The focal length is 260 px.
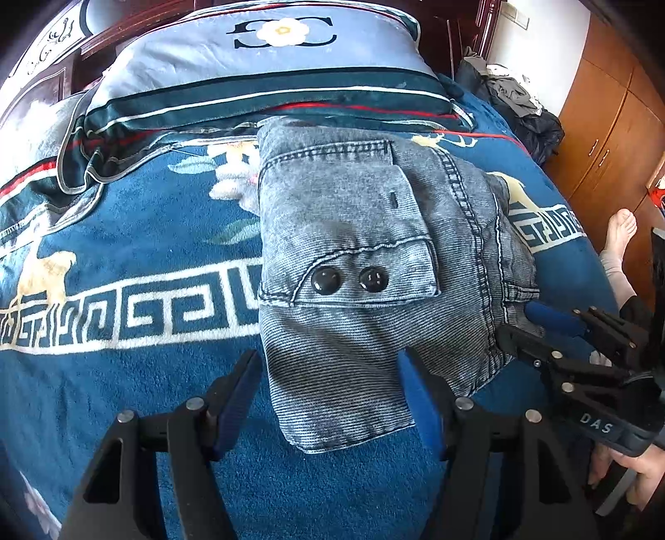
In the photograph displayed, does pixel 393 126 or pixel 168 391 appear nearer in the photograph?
pixel 168 391

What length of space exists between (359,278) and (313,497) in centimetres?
12.1

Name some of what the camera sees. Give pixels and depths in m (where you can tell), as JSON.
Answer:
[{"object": "folded grey-black washed corduroy pants", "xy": [365, 266], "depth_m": 0.124}, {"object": "satin pillow", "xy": [266, 62]}]

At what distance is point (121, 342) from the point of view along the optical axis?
0.134 meters

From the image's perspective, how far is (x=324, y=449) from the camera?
0.102 meters

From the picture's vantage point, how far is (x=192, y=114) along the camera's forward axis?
0.875ft

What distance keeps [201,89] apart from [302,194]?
1.021 ft

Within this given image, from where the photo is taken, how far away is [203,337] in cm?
14.8

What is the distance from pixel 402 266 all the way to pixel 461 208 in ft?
0.222

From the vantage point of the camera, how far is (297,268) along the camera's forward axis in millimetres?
125

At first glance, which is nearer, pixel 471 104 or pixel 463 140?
pixel 463 140

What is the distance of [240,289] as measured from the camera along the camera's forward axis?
174 mm

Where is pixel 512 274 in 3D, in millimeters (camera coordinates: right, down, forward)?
(133, -7, 151)

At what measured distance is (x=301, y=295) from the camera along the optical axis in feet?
0.400

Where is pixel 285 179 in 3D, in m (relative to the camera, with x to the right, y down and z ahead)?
(-0.027, -0.066, 0.150)

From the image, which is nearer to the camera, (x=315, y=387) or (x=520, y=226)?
(x=315, y=387)

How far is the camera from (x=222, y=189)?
22.9 cm

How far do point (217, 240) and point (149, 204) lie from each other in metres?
0.109
